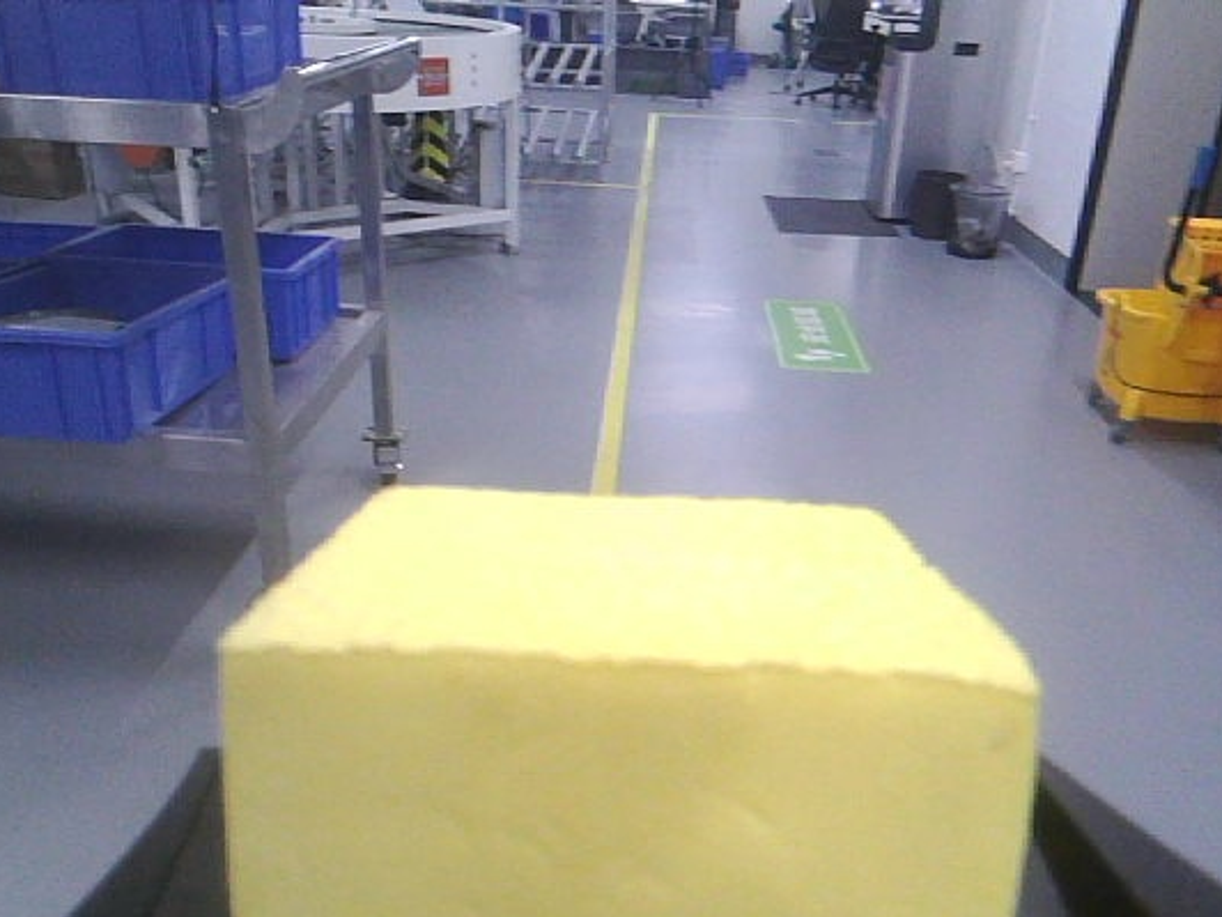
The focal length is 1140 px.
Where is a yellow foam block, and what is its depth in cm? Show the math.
Pixel: (625, 759)
Edges: (226, 795), (1032, 795)
Size in pixels = 1032 - 226 = 806 px
Physical size ≈ 5.4 cm
Depth = focal length * physical size / size in pixels = 1140 * 5.4 / 806 = 7.6 cm
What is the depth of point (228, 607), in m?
1.996
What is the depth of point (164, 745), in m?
1.651
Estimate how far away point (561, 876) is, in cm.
7.6
